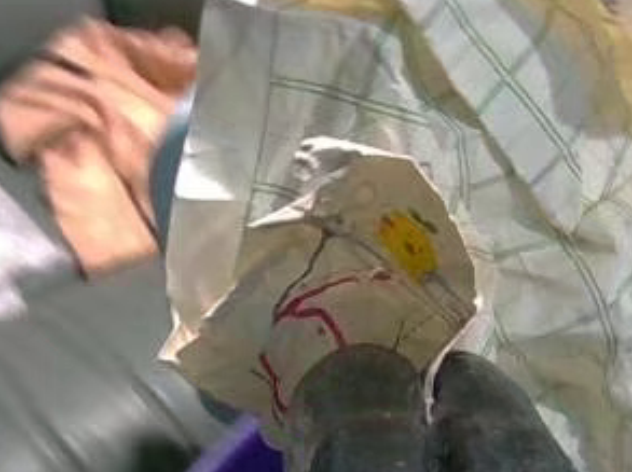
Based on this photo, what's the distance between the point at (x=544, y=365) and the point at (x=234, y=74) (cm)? ~6.5 cm
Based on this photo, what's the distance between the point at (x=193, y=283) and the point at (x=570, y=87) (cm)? ~6.2 cm
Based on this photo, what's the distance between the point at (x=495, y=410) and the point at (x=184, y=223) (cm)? ~6.2 cm
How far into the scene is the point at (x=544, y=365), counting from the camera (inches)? ~5.3 in
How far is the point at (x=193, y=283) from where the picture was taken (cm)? ~12.5 cm
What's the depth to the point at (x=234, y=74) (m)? ~0.119 m
